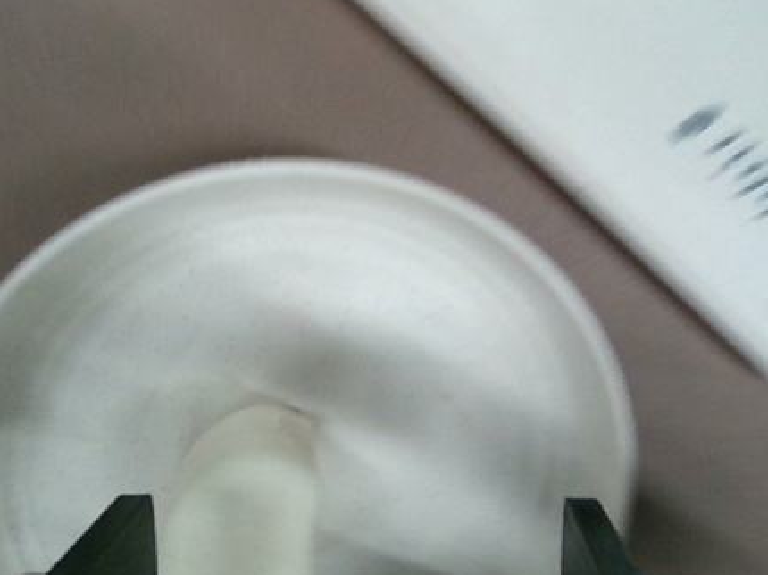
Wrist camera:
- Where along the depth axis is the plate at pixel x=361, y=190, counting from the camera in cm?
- 18.7 cm
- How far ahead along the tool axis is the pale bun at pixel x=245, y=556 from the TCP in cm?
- 0.7 cm
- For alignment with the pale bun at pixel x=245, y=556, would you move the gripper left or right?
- left
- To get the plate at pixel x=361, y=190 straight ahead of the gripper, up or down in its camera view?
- up
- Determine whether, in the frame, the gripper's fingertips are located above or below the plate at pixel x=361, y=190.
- below
